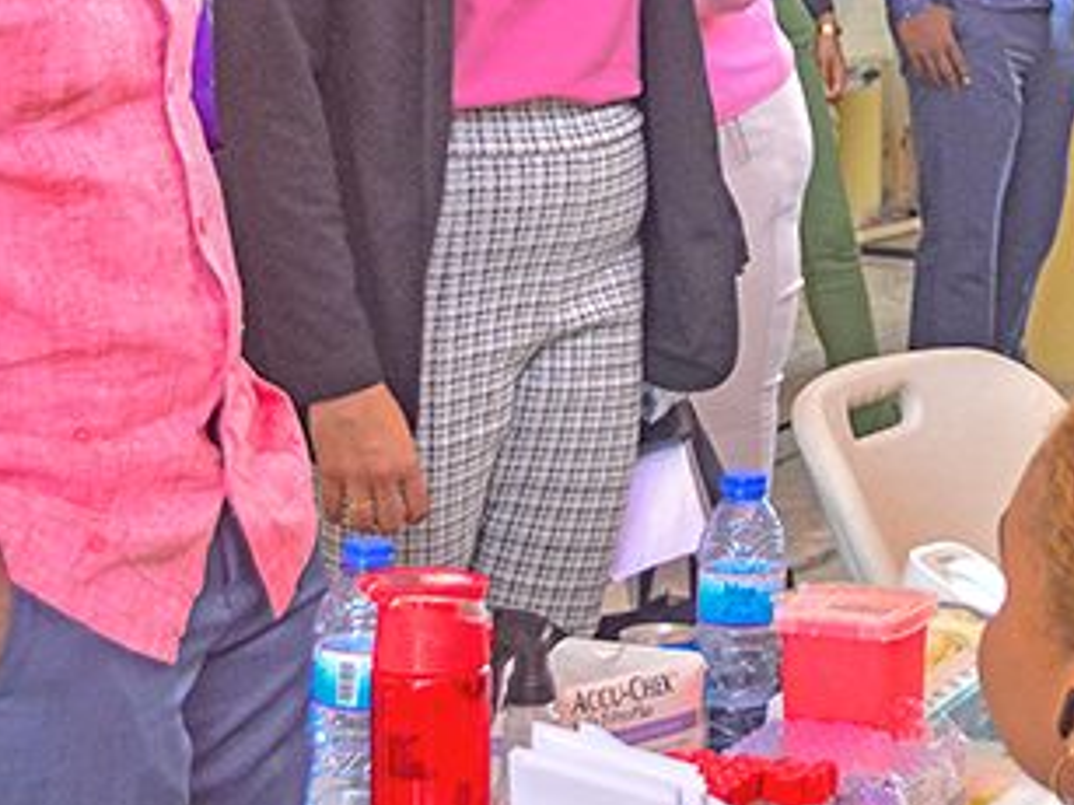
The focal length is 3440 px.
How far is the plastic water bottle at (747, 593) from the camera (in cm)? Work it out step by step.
Opposite edges: (749, 470), (728, 750)
Real size ~ 22.9 cm
Size in the image = sqrt((749 - 728)**2 + (750 - 470)**2) = 281 px
Depth = focal length * real size / size in the image = 3440 * 22.9 / 281 = 280.3 cm
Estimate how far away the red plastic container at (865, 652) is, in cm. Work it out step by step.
Opposite edges: (779, 661), (927, 661)
Real size ~ 11.0 cm
Size in the image = 927 - 779 = 148 px
Depth = focal length * real size / size in the image = 3440 * 11.0 / 148 = 255.7 cm
